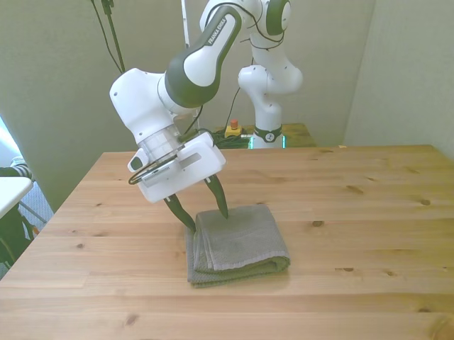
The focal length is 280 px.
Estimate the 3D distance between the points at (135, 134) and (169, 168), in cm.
9.4
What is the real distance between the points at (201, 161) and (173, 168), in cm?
6.5
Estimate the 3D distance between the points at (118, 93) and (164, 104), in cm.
8.8
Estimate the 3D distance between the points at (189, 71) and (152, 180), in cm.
24.4
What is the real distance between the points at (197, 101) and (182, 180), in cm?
16.6
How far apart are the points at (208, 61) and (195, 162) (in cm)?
19.1
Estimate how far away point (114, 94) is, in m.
0.524
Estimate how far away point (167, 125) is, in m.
0.549
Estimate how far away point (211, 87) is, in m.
0.507
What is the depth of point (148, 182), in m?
0.604
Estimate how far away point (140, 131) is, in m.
0.536
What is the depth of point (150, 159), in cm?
55.3
